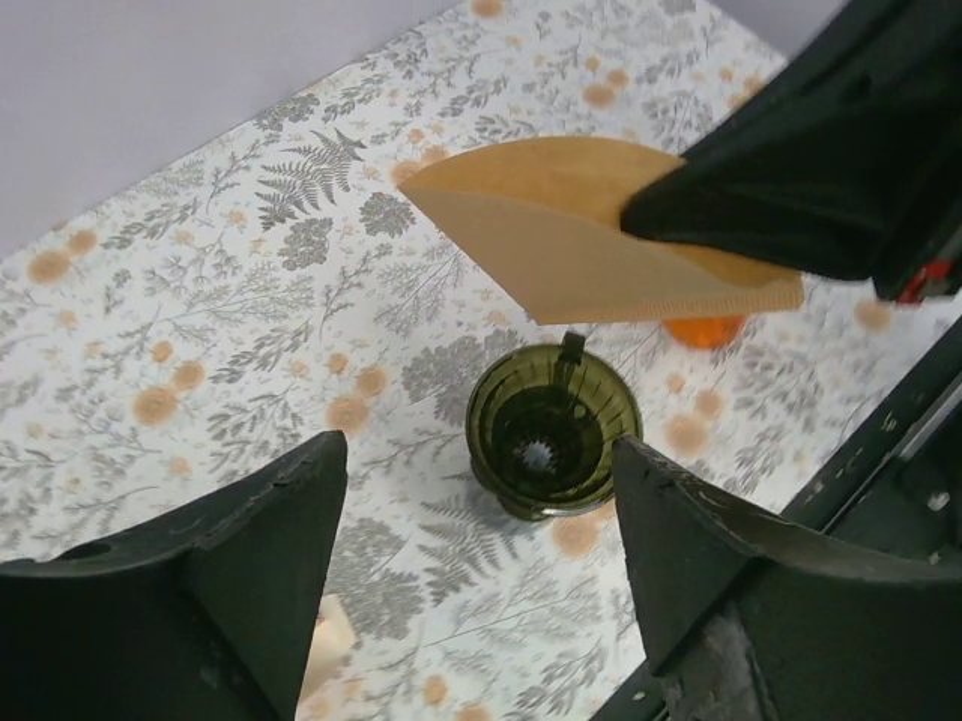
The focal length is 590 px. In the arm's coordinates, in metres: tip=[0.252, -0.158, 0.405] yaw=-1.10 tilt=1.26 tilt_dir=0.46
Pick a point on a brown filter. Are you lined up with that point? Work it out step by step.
Brown filter: pixel (529, 206)
Spot straight below the gripper: (461, 562)
Error right in the picture ≈ 0.017 m
Error up in the picture ≈ 0.081 m
Picture right, in the arm's axes = (cos(yaw), sin(yaw)) = (cos(-1.10), sin(-1.10)) = (0.454, -0.891)
Picture up, in the arm's axes = (-sin(yaw), cos(yaw)) = (0.891, 0.454)
Move = error right * picture right + error up * picture up = 0.017 * (0.454, -0.891) + 0.081 * (0.891, 0.454) = (0.080, 0.022) m
Target = tip + move = (0.252, -0.158) + (0.080, 0.022) = (0.332, -0.136) m
Length of the move = sqrt(0.080^2 + 0.022^2) = 0.083 m
Lined up (within 0.02 m)? 0.083 >= 0.02, so no
